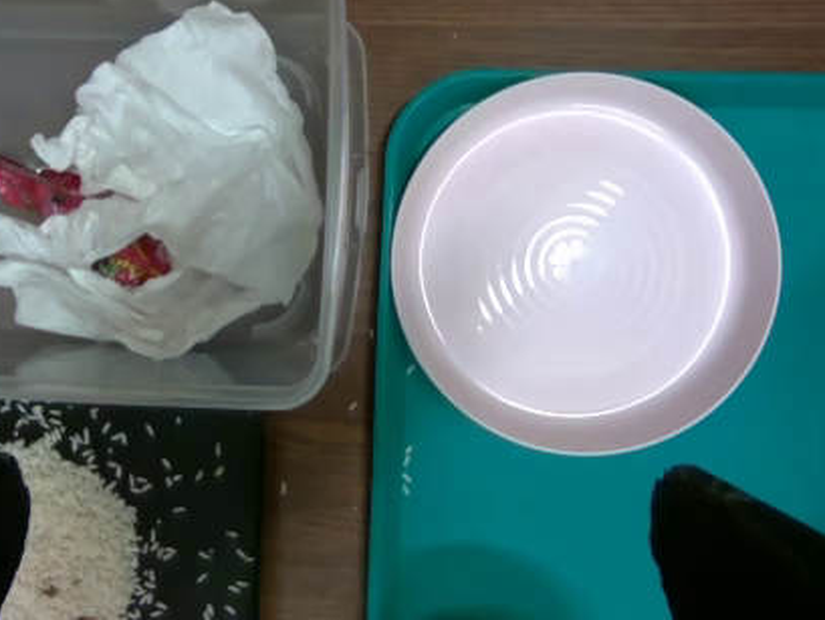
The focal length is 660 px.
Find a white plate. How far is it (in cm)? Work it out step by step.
Pixel: (585, 257)
Opposite edges: (392, 263), (779, 263)
Size in the image = 779 - 392 = 387 px
True size: about 18.4 cm
Depth = focal length * true size / size in the image = 660 * 18.4 / 387 = 31.4 cm
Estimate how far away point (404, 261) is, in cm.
32.7
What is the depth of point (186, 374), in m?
0.29
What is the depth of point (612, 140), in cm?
32.6
